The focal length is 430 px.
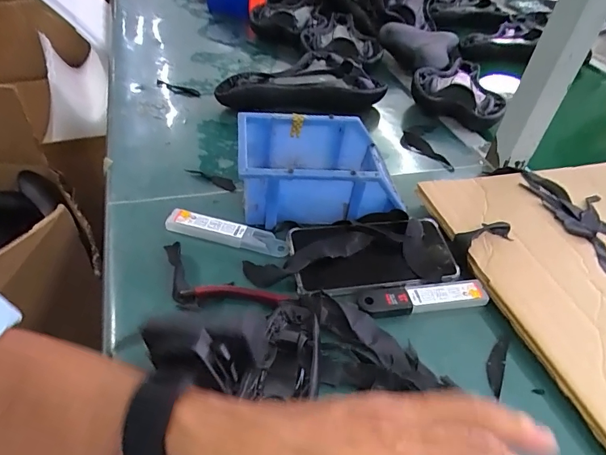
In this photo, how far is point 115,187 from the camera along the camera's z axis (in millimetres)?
486

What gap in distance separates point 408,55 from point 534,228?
18.14 inches

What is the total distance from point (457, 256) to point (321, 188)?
0.519 feet

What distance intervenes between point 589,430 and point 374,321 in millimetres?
185

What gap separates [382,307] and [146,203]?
10.80 inches

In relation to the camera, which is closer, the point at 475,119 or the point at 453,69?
the point at 475,119

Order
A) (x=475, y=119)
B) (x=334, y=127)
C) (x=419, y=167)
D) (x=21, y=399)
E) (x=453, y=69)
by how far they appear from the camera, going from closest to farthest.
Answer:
(x=21, y=399)
(x=334, y=127)
(x=419, y=167)
(x=475, y=119)
(x=453, y=69)

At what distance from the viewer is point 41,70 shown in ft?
3.199

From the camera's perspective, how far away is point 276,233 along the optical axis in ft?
1.527

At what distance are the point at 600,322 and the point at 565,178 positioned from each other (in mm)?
240

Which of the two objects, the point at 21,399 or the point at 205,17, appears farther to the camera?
the point at 205,17

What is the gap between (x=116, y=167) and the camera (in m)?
0.525

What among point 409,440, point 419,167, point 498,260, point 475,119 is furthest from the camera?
point 475,119

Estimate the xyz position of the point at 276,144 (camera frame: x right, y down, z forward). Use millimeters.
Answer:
(-32, -100, 524)

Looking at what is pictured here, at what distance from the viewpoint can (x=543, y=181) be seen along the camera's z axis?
55.4cm

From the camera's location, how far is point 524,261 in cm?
44.4

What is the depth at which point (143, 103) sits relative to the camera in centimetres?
64.3

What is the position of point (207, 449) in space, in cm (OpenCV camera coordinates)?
(-4.1, 9.6, 18.7)

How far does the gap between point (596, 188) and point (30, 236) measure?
702mm

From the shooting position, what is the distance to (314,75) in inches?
27.22

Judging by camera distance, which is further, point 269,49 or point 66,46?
point 66,46

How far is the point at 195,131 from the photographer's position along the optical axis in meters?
0.613

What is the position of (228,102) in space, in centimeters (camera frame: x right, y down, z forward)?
(-10.8, -18.2, 63.8)
